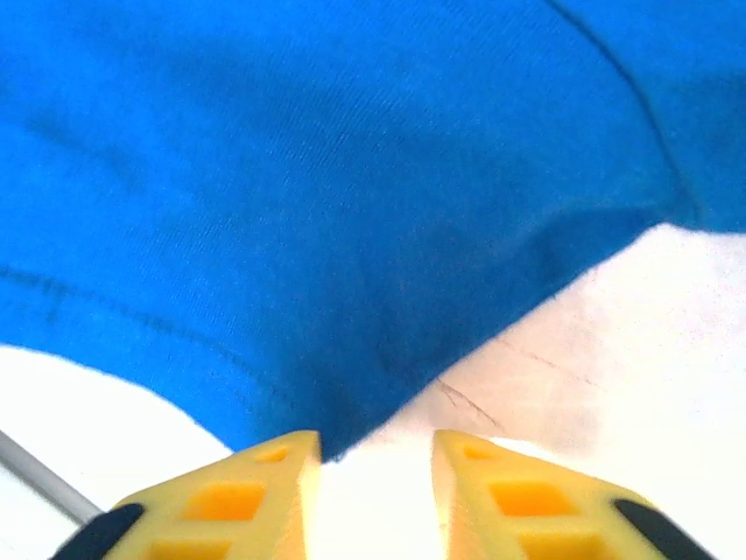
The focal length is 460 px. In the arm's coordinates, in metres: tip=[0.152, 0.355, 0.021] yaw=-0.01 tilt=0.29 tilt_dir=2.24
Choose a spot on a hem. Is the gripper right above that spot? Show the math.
Hem: pixel (208, 383)
Going straight down, the gripper lands at: (382, 431)
Error right in the image ≈ -0.041 m
Error up in the image ≈ 0.008 m
Image right, in the arm's axes = (cos(yaw), sin(yaw)) = (cos(-0.01), sin(-0.01)) = (1.000, -0.010)
Image up, in the arm's axes = (-sin(yaw), cos(yaw)) = (0.010, 1.000)
Move = error right · image right + error up · image up = -0.041 · (1.000, -0.010) + 0.008 · (0.010, 1.000) = (-0.041, 0.008) m
New position = tip + move = (0.152, 0.355) + (-0.041, 0.008) = (0.111, 0.363) m
Length of the move = √((-0.041)² + 0.008²) = 0.042 m
Lined up (within 0.02 m)? 0.042 ≥ 0.02, so no
